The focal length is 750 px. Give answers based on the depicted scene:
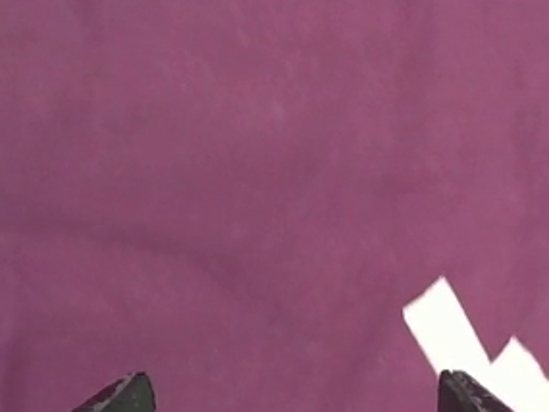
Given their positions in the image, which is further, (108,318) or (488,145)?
(488,145)

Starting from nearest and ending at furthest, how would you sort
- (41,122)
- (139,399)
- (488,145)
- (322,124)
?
(139,399) → (41,122) → (322,124) → (488,145)

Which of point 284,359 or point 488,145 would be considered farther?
point 488,145

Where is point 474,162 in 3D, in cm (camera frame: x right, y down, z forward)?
(8.3, -1.8, 30.6)

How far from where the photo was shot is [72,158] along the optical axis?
24.7 centimetres

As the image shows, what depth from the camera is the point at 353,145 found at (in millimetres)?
284

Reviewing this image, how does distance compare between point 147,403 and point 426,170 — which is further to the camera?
point 426,170

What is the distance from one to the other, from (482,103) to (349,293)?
0.095 meters

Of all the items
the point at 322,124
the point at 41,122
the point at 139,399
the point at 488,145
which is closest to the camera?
the point at 139,399

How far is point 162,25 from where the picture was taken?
253mm

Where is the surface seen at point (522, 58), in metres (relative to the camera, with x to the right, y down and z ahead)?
(0.103, -0.061, 0.308)

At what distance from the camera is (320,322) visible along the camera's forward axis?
0.942ft

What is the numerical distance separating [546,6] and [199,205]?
16.8 centimetres

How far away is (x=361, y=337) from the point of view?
295 mm

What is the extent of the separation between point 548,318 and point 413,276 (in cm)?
7.8

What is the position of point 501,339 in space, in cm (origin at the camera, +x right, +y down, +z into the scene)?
(10.1, 5.9, 32.2)

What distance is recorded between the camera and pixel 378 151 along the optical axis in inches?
11.34

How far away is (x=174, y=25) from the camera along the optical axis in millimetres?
255

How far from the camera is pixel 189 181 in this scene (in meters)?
0.262

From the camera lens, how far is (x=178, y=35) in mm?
256

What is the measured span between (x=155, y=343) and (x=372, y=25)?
14.0cm

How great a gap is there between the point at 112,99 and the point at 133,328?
7.7cm

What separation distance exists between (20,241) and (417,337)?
158 millimetres
